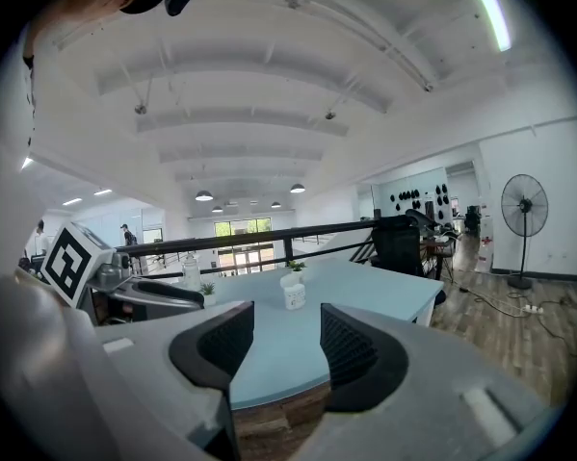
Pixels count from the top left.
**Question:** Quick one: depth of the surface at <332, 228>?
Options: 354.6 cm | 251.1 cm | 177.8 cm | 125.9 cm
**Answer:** 125.9 cm

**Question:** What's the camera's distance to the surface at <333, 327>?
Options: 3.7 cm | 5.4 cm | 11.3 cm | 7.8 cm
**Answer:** 7.8 cm

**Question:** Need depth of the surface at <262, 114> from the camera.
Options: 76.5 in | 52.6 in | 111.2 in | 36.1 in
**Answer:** 111.2 in

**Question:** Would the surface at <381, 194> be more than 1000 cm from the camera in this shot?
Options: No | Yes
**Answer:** No

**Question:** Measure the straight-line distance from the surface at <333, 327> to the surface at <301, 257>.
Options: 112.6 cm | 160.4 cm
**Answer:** 112.6 cm

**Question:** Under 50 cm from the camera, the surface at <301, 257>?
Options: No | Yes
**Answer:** No

